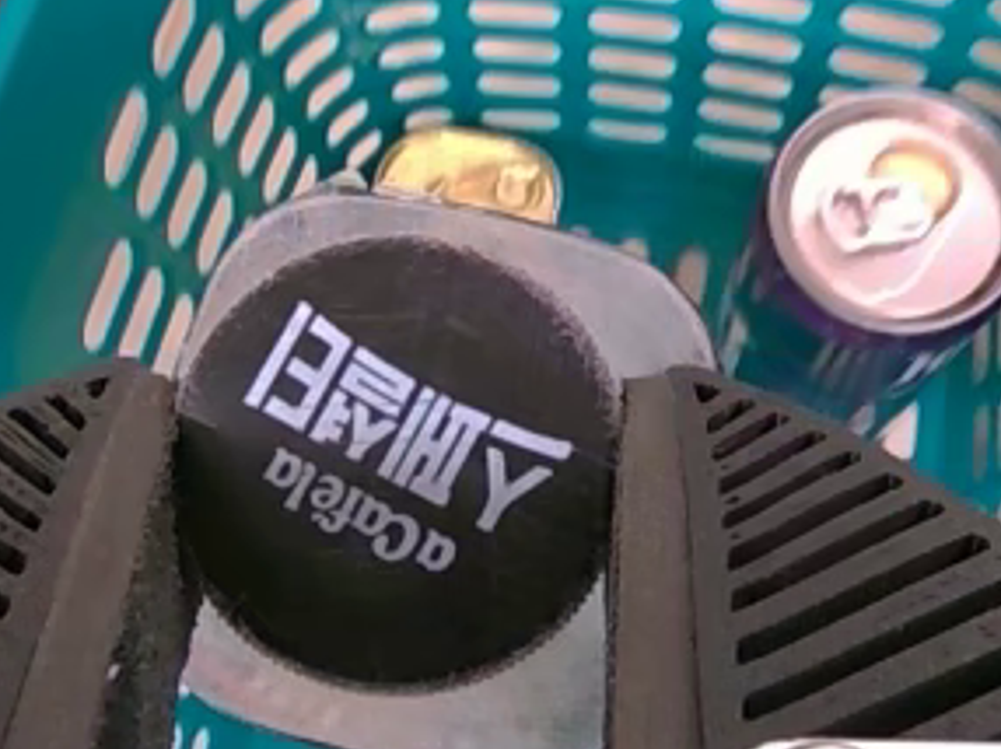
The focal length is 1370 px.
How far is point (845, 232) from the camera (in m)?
0.289
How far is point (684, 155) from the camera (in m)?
0.440
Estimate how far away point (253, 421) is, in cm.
11.5
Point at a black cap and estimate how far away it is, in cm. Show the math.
Pixel: (400, 418)
Opposite edges: (399, 239), (399, 684)
Apparent size = 684 - 239 = 445 px
Actual size ≈ 3.8 cm
Distance = focal length · actual size / apparent size = 1370 · 3.8 / 445 = 11.7 cm
